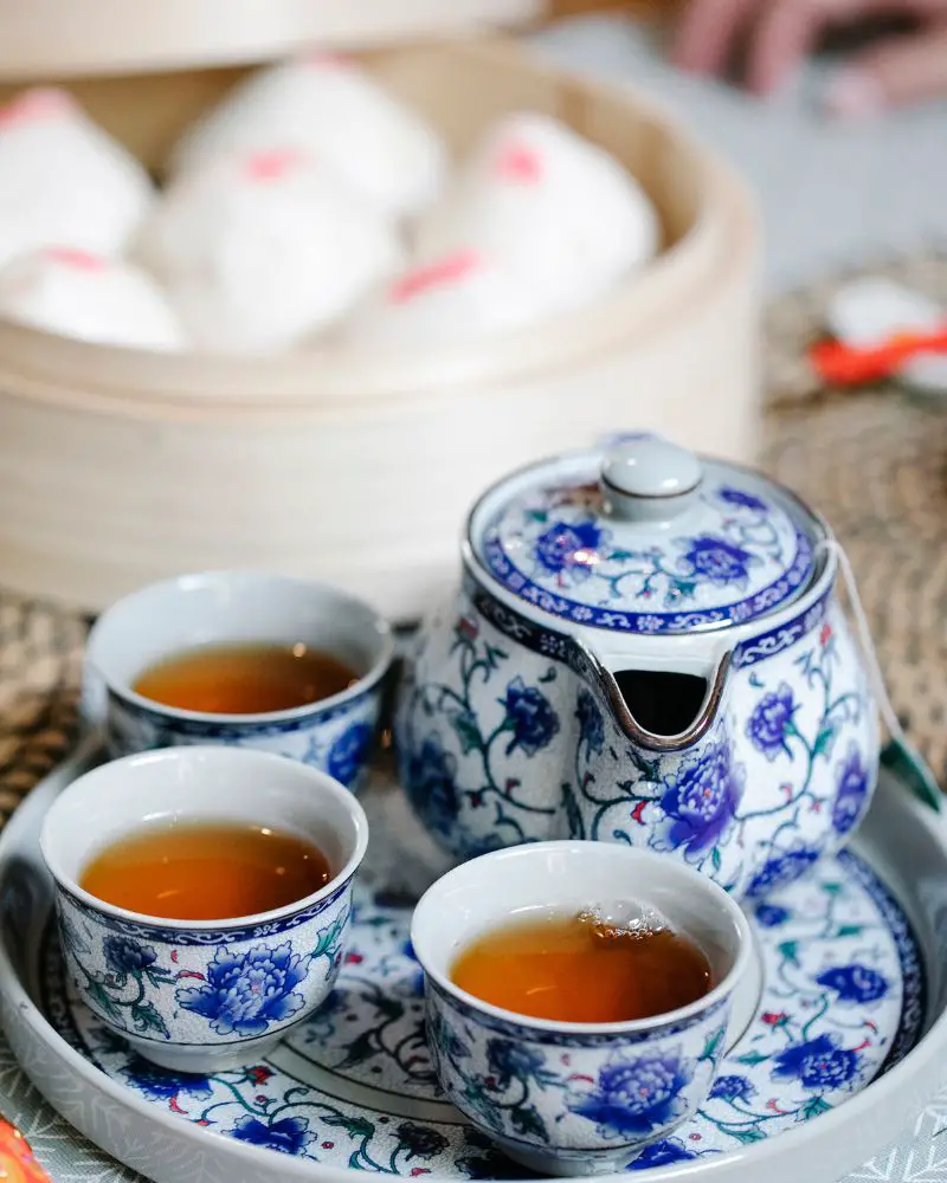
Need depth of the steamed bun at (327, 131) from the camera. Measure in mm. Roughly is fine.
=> 862
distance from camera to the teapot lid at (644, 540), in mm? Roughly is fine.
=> 518
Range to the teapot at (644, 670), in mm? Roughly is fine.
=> 499
